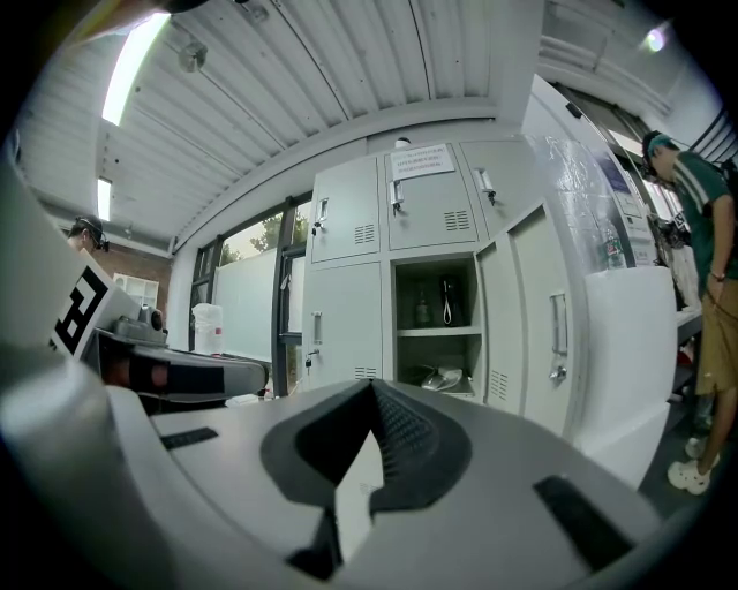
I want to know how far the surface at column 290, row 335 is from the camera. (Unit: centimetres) The depth is 153.5 cm.
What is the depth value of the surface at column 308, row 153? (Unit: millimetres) Approximately 1350 mm.
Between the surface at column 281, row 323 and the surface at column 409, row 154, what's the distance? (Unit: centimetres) That's roughly 167.5 cm.
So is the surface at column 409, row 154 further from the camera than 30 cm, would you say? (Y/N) Y
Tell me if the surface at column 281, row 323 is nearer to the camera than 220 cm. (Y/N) Y
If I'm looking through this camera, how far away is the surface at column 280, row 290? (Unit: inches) About 64.2 in.
